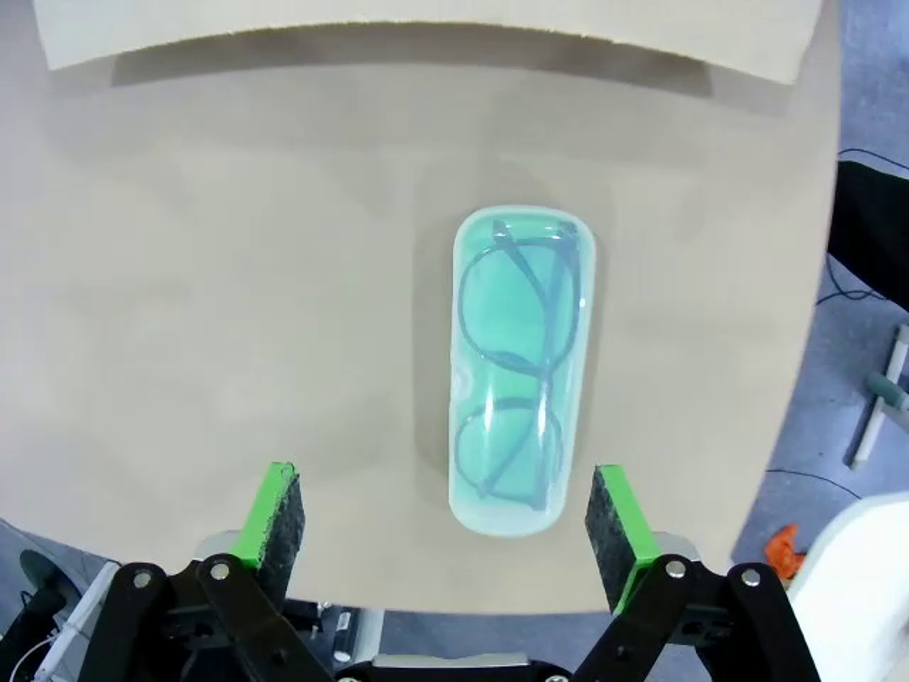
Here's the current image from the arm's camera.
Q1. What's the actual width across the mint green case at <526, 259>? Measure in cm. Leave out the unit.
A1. 5.9

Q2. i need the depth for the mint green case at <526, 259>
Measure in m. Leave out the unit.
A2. 0.211

